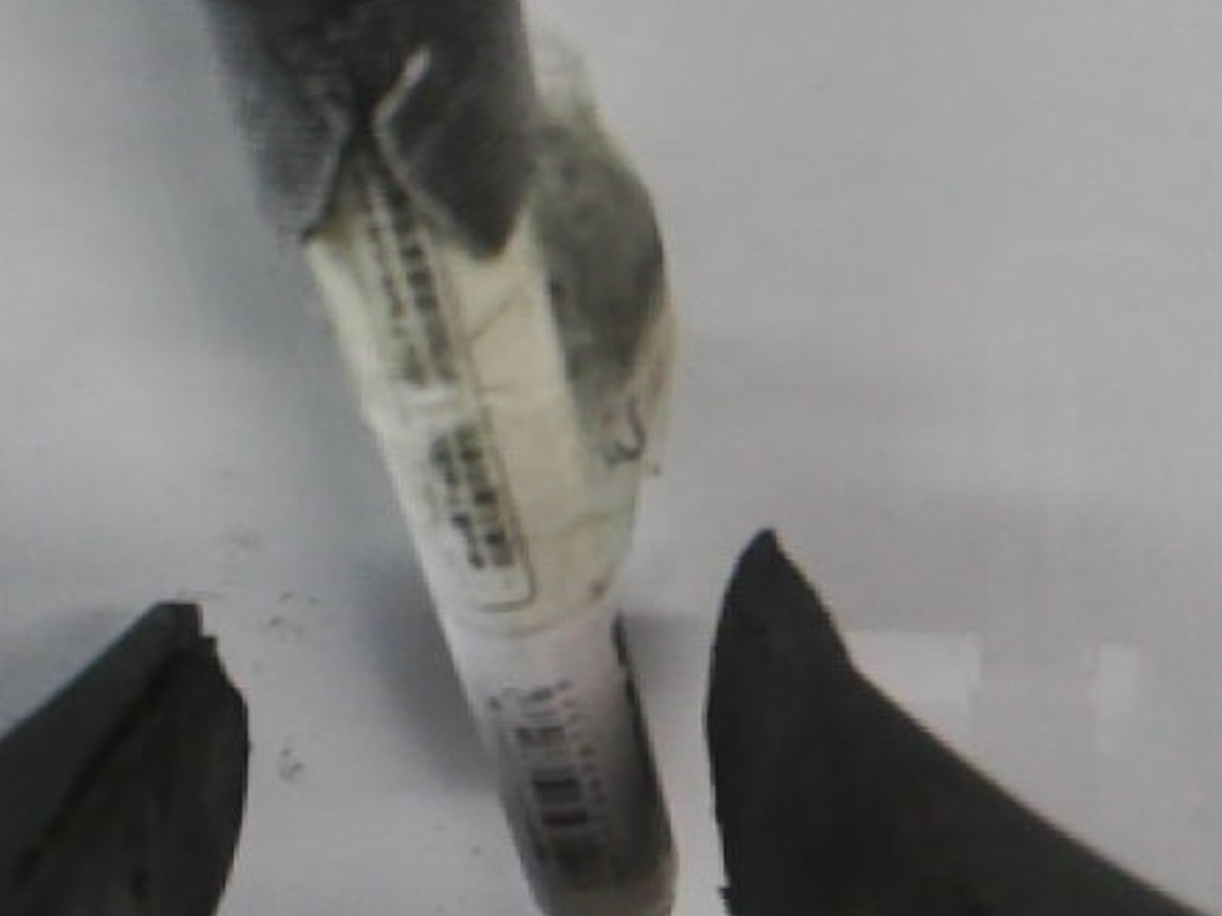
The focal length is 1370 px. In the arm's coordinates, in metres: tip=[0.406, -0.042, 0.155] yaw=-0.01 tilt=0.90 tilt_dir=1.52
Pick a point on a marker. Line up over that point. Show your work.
Marker: at (441, 171)
Spot straight below the gripper: (473, 784)
Gap right in the picture: about -0.007 m
Gap up in the picture: about 0.025 m
Picture right, in the arm's axes = (cos(yaw), sin(yaw)) = (cos(-0.01), sin(-0.01)) = (1.000, -0.010)
Picture up, in the arm's axes = (-sin(yaw), cos(yaw)) = (0.010, 1.000)
Move = gap right * picture right + gap up * picture up = -0.007 * (1.000, -0.010) + 0.025 * (0.010, 1.000) = (-0.007, 0.025) m
New position = tip + move = (0.406, -0.042) + (-0.007, 0.025) = (0.399, -0.017) m
Length of the move = sqrt((-0.007)^2 + 0.025^2) = 0.026 m
Lined up to begin with (within 0.02 m)? 0.026 >= 0.02, so no
